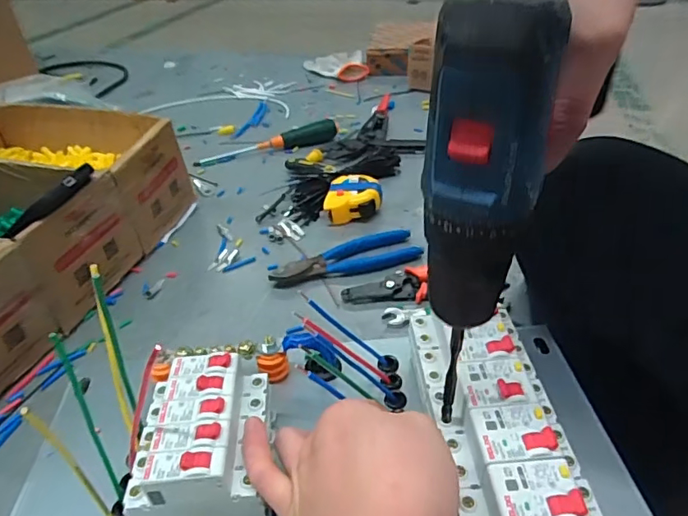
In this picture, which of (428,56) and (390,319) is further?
(428,56)

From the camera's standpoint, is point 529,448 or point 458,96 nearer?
point 458,96

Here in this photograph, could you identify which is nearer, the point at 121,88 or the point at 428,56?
the point at 428,56

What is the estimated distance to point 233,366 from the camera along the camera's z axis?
1.126ft

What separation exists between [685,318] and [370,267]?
0.944 feet

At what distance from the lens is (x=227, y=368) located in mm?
340

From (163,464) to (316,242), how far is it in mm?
355

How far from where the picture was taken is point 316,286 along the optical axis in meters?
0.545

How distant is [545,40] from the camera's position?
0.571 ft

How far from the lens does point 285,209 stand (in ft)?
2.157

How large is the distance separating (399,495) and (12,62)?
3.921 ft

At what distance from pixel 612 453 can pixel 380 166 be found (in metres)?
0.480

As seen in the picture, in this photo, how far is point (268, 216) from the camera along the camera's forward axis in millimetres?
655

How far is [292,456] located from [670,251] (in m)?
0.345

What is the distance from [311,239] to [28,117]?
43.8cm

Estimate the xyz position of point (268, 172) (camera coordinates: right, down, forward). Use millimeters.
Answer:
(-110, -124, 757)

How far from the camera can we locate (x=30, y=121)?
28.25 inches

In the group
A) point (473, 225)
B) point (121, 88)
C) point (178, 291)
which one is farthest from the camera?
point (121, 88)

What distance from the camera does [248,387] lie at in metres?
0.355

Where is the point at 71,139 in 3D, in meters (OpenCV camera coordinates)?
(-0.371, -0.162, 0.710)

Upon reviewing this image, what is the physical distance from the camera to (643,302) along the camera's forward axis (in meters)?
0.425

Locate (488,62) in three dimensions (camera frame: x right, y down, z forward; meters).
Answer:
(0.049, -0.067, 0.175)

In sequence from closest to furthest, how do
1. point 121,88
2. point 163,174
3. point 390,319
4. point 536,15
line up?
point 536,15 < point 390,319 < point 163,174 < point 121,88
